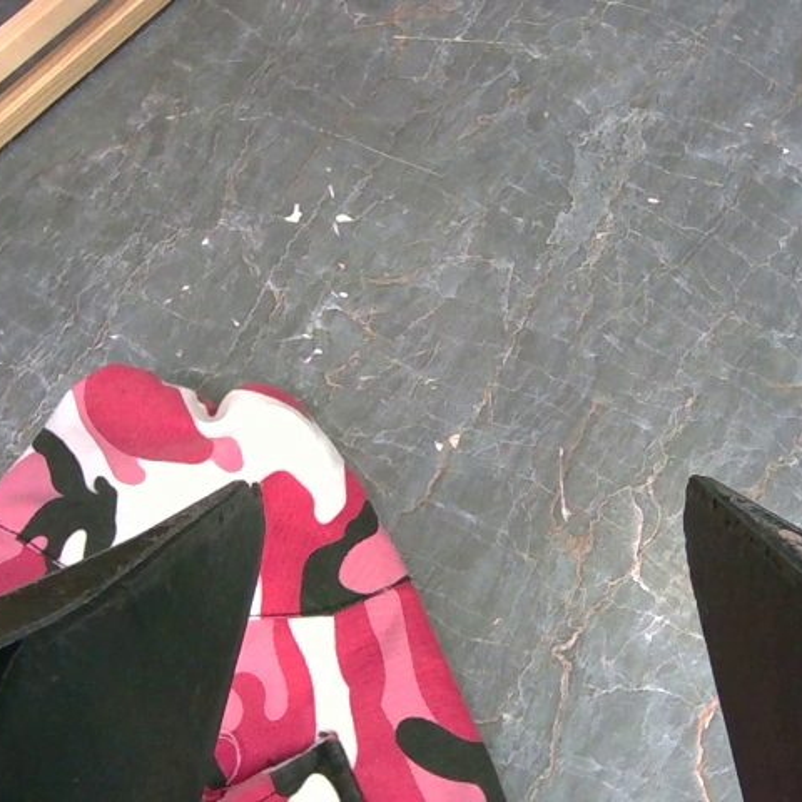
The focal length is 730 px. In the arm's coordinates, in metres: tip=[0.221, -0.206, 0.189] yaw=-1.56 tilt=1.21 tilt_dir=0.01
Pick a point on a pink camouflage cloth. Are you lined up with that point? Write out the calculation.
Pink camouflage cloth: at (348, 725)
Where the gripper would land if it went straight down: (478, 574)
Offset right in the picture ≈ -0.050 m
Offset up in the picture ≈ -0.058 m
Picture right, in the arm's axes = (cos(yaw), sin(yaw)) = (cos(-1.56), sin(-1.56)) = (0.011, -1.000)
Picture up, in the arm's axes = (-sin(yaw), cos(yaw)) = (1.000, 0.011)
Move = offset right × picture right + offset up × picture up = -0.050 × (0.011, -1.000) + (-0.058) × (1.000, 0.011) = (-0.059, 0.049) m
New position = tip + move = (0.221, -0.206) + (-0.059, 0.049) = (0.162, -0.157) m
Distance to move = √((-0.059)² + 0.049²) = 0.077 m
Lined up (within 0.02 m)? 0.077 ≥ 0.02, so no
